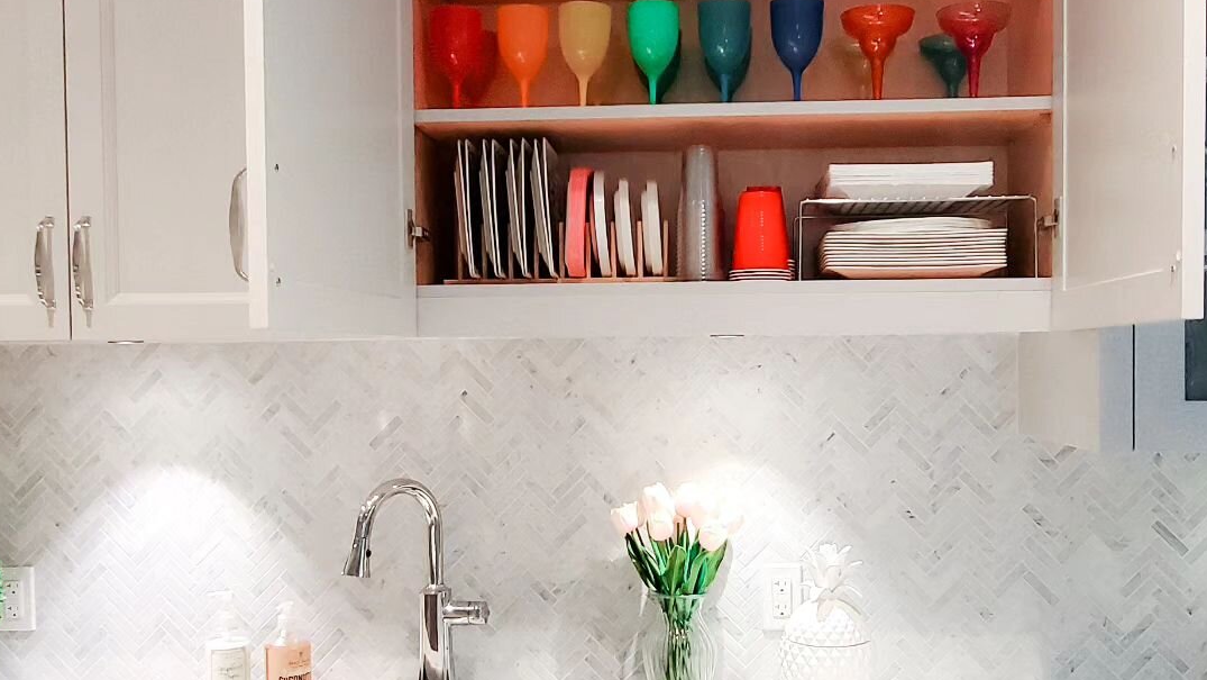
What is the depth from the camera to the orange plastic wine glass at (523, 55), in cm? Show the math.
Opposite edges: (524, 3), (524, 107)
Physical size parallel to the image plane ~ 14.5 cm
Apparent size = 107 - 3 = 104 px
Focal length ~ 1230 px
Depth = focal length * physical size / apparent size = 1230 * 14.5 / 104 = 171.5 cm
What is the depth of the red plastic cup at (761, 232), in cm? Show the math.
Opposite edges: (761, 186), (761, 278)
Physical size parallel to the image plane ~ 12.9 cm
Apparent size = 278 - 186 = 92 px
Depth = focal length * physical size / apparent size = 1230 * 12.9 / 92 = 172.5 cm
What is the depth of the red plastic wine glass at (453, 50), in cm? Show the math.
Opposite edges: (456, 4), (456, 109)
Physical size parallel to the image plane ~ 14.6 cm
Apparent size = 109 - 4 = 105 px
Depth = focal length * physical size / apparent size = 1230 * 14.6 / 105 = 171.0 cm
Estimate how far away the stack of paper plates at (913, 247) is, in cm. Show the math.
Opposite edges: (819, 249), (1006, 245)
Physical size parallel to the image plane ~ 25.0 cm
Apparent size = sqrt((1006 - 819)**2 + (249 - 245)**2) = 187 px
Depth = focal length * physical size / apparent size = 1230 * 25.0 / 187 = 164.4 cm
